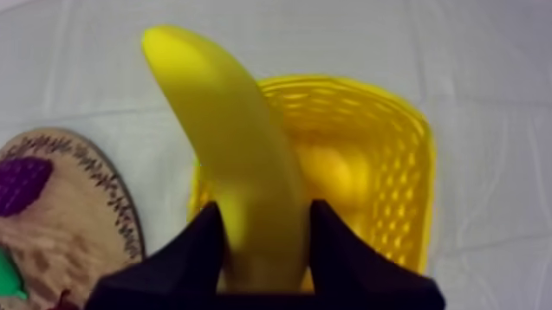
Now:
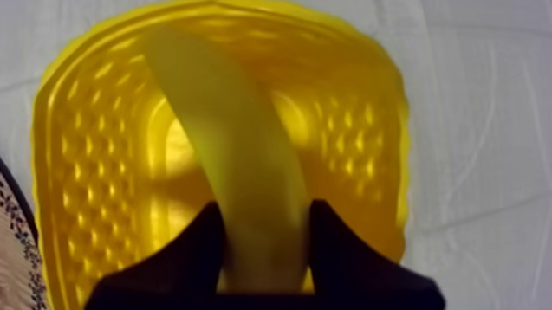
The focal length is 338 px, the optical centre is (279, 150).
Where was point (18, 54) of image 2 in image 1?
[140, 86]
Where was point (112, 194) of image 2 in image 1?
hidden
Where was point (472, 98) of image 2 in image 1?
[485, 154]
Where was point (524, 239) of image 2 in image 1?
[525, 268]
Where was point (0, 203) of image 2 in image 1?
[109, 203]
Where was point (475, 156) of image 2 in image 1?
[485, 198]
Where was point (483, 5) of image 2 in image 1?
[499, 82]
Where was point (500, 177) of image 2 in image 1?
[505, 216]
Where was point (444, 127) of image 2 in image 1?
[462, 175]
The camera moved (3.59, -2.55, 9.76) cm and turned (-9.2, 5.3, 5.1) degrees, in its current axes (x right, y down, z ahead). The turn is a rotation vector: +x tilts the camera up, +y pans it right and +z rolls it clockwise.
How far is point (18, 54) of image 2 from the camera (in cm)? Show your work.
Match in image 1: (140, 86)
Lens distortion: too large to triangulate
Estimated depth: about 22.8 cm
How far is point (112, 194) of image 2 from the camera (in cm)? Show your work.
Match in image 1: hidden, so can't triangulate
Estimated depth: about 20.0 cm
